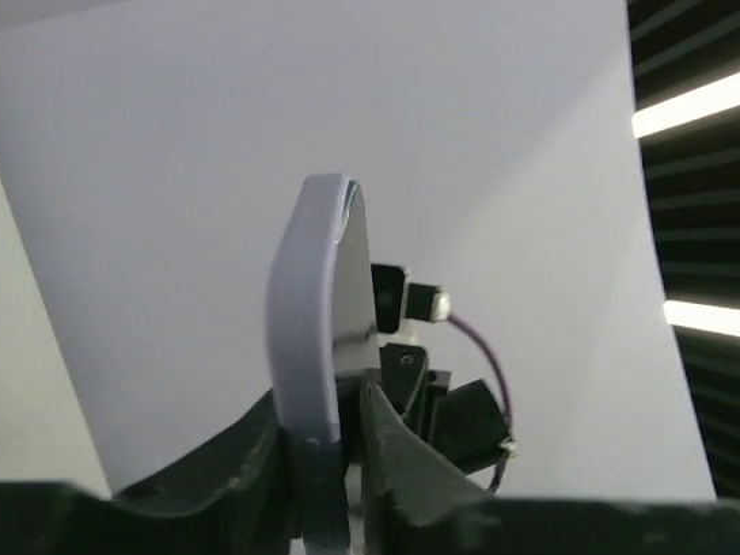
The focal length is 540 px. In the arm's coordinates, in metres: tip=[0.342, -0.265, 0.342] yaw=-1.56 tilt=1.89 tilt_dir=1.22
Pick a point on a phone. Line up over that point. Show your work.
Phone: at (319, 312)
Where the gripper would land: left of the picture
Gap right in the picture ≈ 0.001 m
Gap up in the picture ≈ -0.061 m
Picture right, in the arm's axes = (cos(yaw), sin(yaw)) = (cos(-1.56), sin(-1.56)) = (0.011, -1.000)
Picture up, in the arm's axes = (-sin(yaw), cos(yaw)) = (1.000, 0.011)
Move = gap right * picture right + gap up * picture up = 0.001 * (0.011, -1.000) + (-0.061) * (1.000, 0.011) = (-0.061, -0.002) m
New position = tip + move = (0.342, -0.265) + (-0.061, -0.002) = (0.281, -0.267) m
Distance to move = sqrt((-0.061)^2 + (-0.002)^2) = 0.061 m
Already lined up (within 0.02 m)? 0.061 >= 0.02, so no
